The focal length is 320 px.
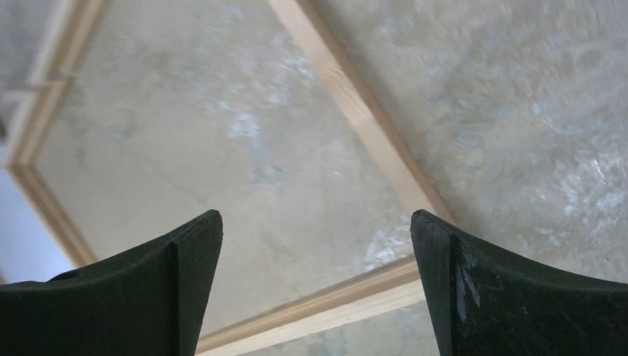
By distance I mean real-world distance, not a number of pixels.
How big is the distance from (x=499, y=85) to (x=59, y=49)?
0.371 metres

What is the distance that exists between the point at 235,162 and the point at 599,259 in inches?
9.35

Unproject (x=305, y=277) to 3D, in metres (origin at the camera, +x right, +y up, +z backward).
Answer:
(-0.012, -0.076, -0.261)

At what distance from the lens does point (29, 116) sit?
0.365 m

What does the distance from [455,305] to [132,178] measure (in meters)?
0.322

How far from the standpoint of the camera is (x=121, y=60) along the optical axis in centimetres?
27.6

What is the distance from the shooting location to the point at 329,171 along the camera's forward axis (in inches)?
8.69

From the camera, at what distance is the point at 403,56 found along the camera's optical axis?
0.178 meters

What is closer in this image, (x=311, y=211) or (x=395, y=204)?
(x=395, y=204)

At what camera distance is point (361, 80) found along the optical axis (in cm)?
19.2

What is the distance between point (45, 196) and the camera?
40.6cm

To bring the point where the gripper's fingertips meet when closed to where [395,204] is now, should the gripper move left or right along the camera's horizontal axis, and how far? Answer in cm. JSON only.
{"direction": "right", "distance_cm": 5.0}

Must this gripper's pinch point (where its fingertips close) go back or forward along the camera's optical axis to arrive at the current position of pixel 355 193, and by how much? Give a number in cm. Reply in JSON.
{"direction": "forward", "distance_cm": 6.7}

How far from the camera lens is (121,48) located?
27.1cm

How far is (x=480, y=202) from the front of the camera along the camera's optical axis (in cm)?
18.3

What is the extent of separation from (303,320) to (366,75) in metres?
0.207

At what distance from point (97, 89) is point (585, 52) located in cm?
36.9

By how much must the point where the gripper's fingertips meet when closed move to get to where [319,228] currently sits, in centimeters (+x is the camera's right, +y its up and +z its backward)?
(0.1, -1.8, -9.0)

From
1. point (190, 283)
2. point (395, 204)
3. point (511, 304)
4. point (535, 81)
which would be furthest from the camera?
point (395, 204)

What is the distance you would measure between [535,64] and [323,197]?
14.4cm

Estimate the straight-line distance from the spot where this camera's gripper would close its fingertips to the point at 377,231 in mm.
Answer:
82

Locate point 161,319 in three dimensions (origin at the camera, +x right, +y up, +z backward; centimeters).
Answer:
(-4.6, -3.9, -9.2)

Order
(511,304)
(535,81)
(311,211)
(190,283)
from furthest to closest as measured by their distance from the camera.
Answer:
(311,211)
(535,81)
(190,283)
(511,304)

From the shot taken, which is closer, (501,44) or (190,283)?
(190,283)

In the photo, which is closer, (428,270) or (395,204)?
(428,270)

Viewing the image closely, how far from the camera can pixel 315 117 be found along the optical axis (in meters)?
0.213

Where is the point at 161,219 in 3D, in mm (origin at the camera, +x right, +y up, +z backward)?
(-160, -36, -322)
